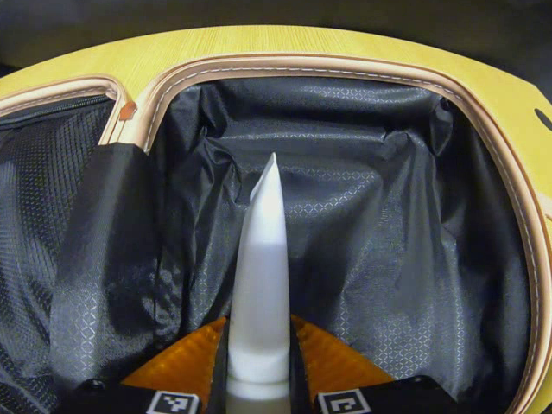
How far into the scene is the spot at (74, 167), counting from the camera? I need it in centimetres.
About 13.2 cm.
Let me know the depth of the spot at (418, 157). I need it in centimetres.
The camera is 19.1 cm from the spot at (418, 157).
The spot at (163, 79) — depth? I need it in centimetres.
It's about 13.9 cm away.
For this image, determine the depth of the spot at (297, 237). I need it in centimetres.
17.1 cm from the camera.
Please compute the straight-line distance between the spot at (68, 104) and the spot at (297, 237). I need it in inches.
Close to 7.8 in.
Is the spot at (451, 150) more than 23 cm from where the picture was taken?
no
